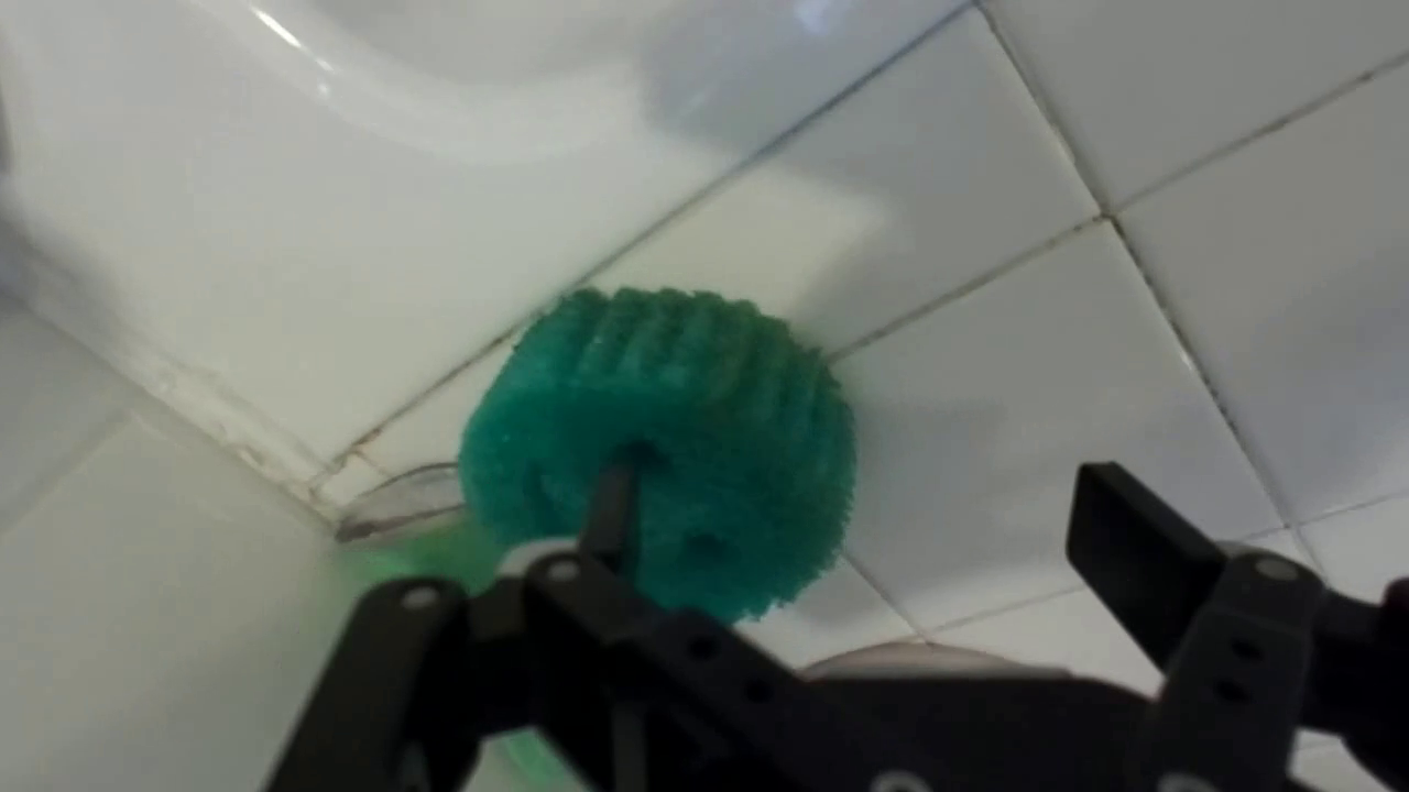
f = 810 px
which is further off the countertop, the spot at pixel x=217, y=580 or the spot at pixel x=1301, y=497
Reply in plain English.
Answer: The one that's higher is the spot at pixel x=217, y=580.
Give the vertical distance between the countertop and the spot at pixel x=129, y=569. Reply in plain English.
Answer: Relative to the countertop, the height of the spot at pixel x=129, y=569 is 0.055 m.
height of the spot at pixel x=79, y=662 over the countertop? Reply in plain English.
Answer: The spot at pixel x=79, y=662 is 0.081 m above the countertop.
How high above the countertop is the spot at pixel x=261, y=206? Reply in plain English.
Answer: Measured up from the countertop, the spot at pixel x=261, y=206 is at 0.000 m.
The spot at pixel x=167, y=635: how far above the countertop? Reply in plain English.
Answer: Relative to the countertop, the height of the spot at pixel x=167, y=635 is 0.065 m.
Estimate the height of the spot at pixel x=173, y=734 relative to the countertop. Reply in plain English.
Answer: Relative to the countertop, the height of the spot at pixel x=173, y=734 is 0.086 m.
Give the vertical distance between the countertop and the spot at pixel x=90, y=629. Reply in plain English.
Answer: Measured up from the countertop, the spot at pixel x=90, y=629 is at 0.073 m.
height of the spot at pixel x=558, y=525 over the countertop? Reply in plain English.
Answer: Relative to the countertop, the height of the spot at pixel x=558, y=525 is 0.039 m.
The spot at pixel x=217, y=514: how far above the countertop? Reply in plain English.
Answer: Relative to the countertop, the height of the spot at pixel x=217, y=514 is 0.028 m.
